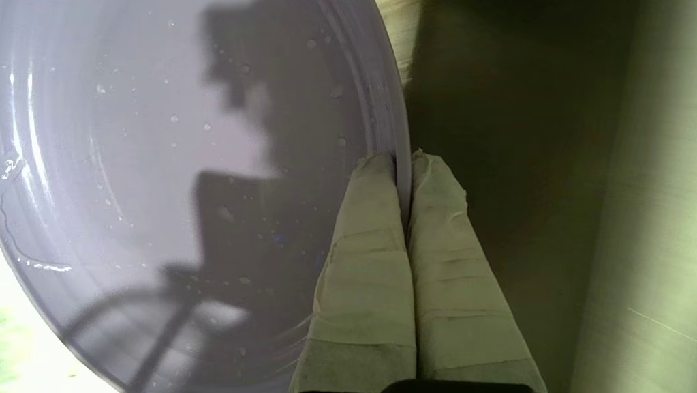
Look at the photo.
Report the point-to-point distance between pixel (474, 141) and pixel (532, 23).
1) 3 cm
2) 7 cm
-> 2
What's the range from the camera to pixel (522, 52)?
1) 9 cm
2) 22 cm
3) 14 cm
-> 2
What's the straight distance from pixel (467, 130) over to pixel (492, 78)?
1) 6 cm
2) 3 cm
-> 2
